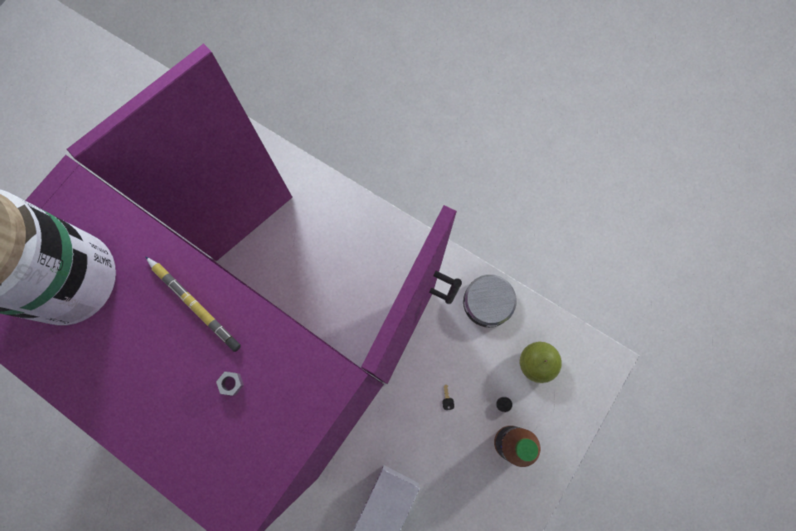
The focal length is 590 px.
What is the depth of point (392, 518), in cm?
87.4
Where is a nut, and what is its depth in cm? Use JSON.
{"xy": [223, 380], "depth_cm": 52.0}
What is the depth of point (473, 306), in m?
0.961
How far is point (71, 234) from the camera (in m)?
0.483
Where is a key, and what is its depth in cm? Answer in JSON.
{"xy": [448, 400], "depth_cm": 96.0}
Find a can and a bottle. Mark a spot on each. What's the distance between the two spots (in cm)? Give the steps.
Can: at (489, 300), depth ≈ 96.3 cm
Bottle: at (517, 445), depth ≈ 82.2 cm
Difference across the image ≈ 19.5 cm
Depth difference = 96.3 - 82.2 = 14.1 cm
Total distance = sqrt(difference across the image^2 + depth difference^2) = sqrt(19.5^2 + 14.1^2) = 24.1 cm
